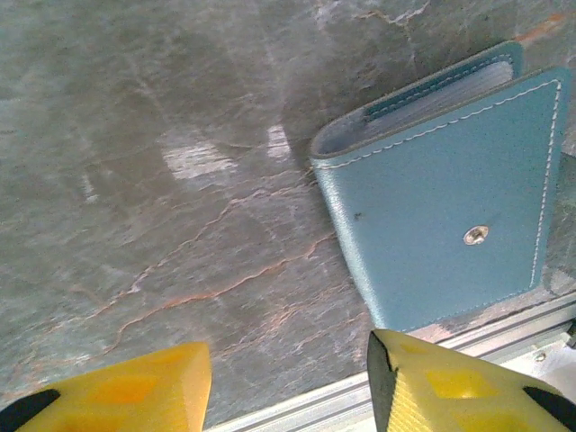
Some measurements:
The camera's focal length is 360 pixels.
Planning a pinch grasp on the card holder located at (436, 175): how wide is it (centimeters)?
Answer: 7.1 centimeters
